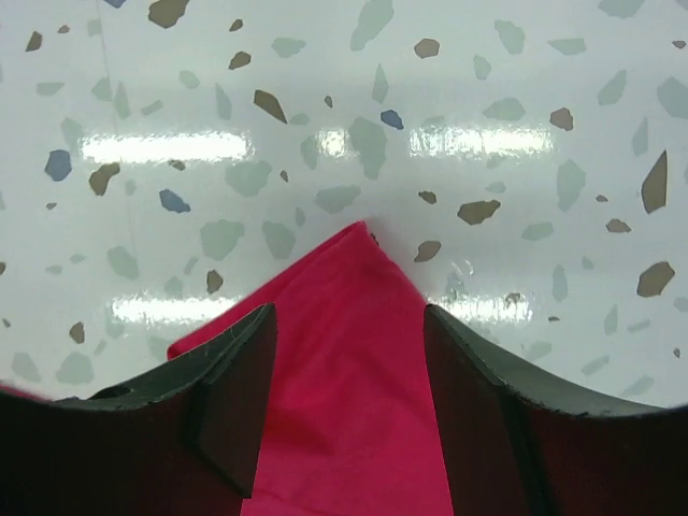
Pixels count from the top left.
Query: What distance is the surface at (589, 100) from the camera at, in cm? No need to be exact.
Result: About 18 centimetres.
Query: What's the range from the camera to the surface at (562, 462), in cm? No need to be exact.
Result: About 5 centimetres.
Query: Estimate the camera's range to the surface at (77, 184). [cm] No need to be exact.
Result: About 20 centimetres.
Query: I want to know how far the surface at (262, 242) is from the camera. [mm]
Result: About 203 millimetres.
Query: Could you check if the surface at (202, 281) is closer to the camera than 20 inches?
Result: Yes.
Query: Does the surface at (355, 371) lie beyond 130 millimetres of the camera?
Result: Yes.
